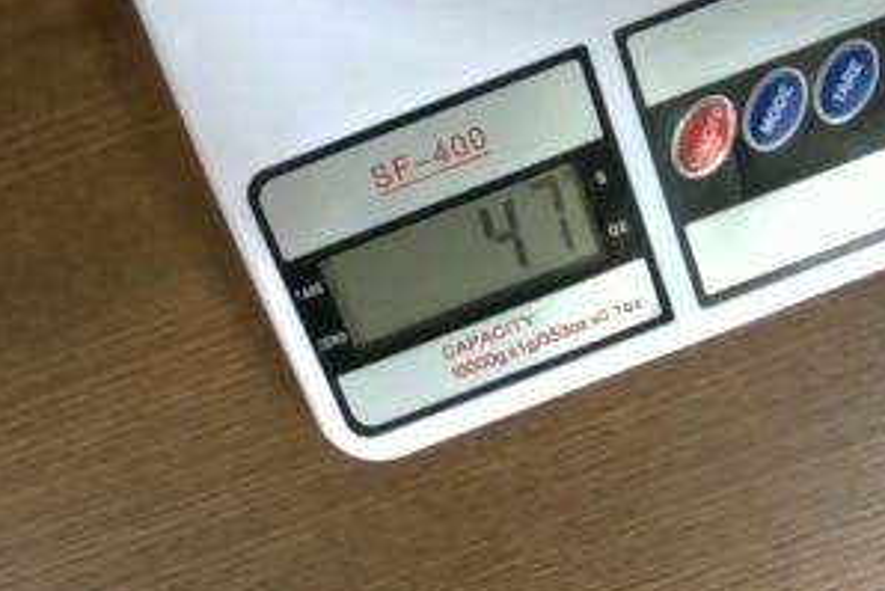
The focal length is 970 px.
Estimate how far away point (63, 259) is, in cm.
20.3
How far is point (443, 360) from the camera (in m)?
0.191
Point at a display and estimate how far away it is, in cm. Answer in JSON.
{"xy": [506, 239], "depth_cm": 18.6}
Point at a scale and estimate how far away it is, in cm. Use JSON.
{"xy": [592, 66], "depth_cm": 17.9}
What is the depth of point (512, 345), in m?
0.192
